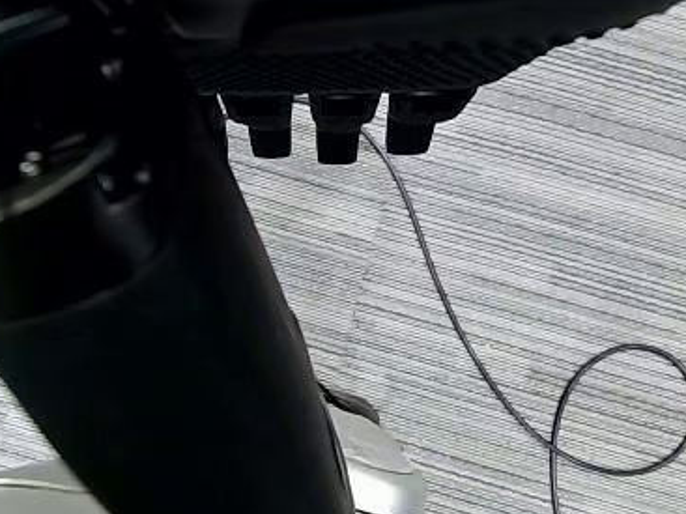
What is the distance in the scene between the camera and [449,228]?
67.6cm

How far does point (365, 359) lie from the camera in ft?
2.129

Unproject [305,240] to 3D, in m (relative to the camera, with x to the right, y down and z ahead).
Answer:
(-0.045, -0.021, 0.660)

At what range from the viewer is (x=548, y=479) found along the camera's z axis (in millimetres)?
654

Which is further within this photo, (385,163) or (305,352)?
(385,163)

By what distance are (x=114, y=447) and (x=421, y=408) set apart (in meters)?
0.614

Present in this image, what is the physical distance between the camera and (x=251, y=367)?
0.066m

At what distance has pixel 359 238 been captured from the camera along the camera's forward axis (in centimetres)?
66.6

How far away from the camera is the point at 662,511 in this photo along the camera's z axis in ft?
2.175

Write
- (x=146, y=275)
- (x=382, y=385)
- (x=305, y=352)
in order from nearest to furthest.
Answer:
(x=146, y=275)
(x=305, y=352)
(x=382, y=385)

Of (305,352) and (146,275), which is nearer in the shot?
(146,275)

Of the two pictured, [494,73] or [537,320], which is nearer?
[494,73]

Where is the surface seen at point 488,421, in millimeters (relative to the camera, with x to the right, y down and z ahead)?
(165, 187, 654)

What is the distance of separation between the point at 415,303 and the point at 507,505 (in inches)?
9.74

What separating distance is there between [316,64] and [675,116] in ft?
2.545

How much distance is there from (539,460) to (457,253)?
252mm

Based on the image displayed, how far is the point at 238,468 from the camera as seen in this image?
74mm

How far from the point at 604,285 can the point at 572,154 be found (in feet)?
0.522

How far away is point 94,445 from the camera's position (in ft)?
0.206

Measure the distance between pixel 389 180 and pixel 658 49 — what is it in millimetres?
366

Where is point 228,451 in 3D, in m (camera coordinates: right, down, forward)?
(-0.015, 0.025, 0.072)

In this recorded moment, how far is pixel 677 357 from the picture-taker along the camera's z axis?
682mm

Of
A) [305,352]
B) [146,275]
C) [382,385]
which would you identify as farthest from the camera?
[382,385]
